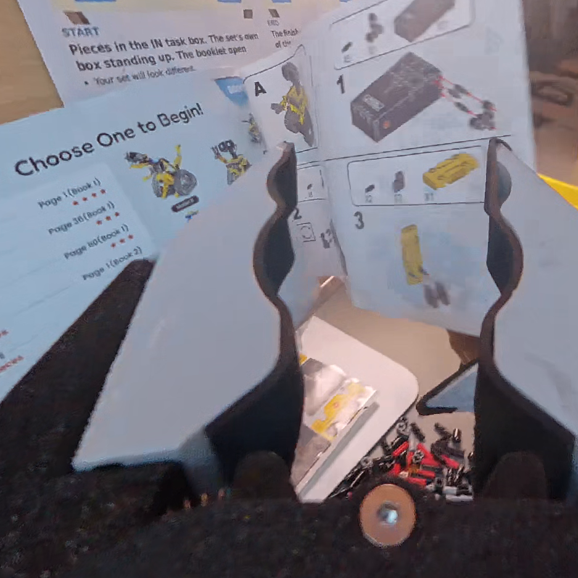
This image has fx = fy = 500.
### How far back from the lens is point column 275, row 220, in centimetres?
Approximately 10.4 centimetres.

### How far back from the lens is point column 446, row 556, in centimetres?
Approximately 5.2 centimetres.

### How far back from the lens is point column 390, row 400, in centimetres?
Approximately 44.4 centimetres.

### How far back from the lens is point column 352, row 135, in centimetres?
Approximately 17.4 centimetres.

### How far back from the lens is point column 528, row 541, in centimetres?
Approximately 5.1 centimetres.

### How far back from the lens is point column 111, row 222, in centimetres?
Approximately 21.8 centimetres.

